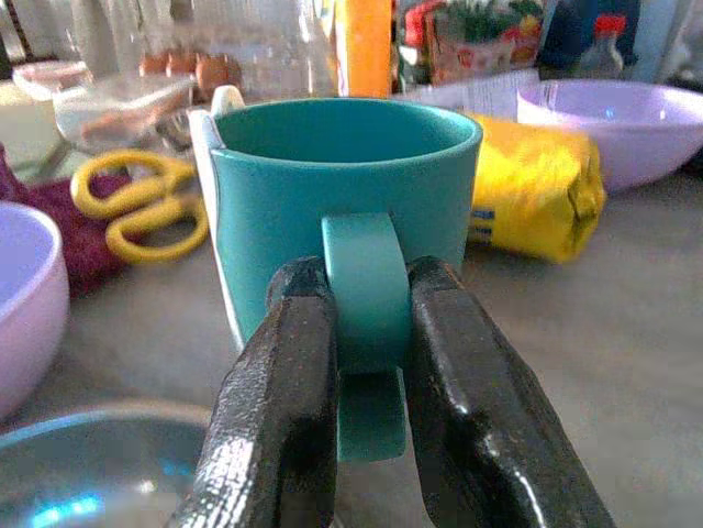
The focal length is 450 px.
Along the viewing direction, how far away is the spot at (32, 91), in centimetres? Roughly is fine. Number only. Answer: 40
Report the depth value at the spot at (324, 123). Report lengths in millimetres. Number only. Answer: 172
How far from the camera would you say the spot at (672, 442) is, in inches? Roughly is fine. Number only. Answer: 7
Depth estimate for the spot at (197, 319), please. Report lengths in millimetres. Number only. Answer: 232
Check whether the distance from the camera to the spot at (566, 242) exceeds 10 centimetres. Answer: Yes.
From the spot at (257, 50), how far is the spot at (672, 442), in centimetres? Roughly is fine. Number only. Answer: 64
